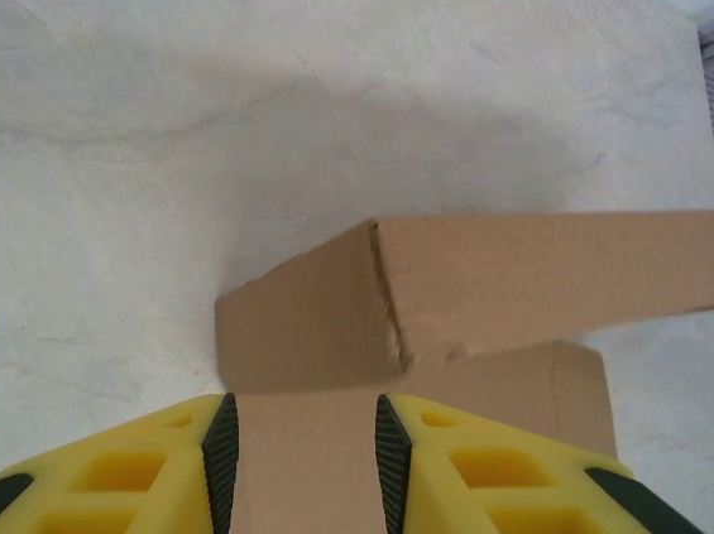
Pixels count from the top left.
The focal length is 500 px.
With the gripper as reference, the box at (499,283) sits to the right.
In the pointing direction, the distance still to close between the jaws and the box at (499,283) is 8.1 cm.
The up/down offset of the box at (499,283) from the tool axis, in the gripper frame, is 2.0 cm down.
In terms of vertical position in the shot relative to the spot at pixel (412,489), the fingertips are further up.
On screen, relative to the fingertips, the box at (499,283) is higher.
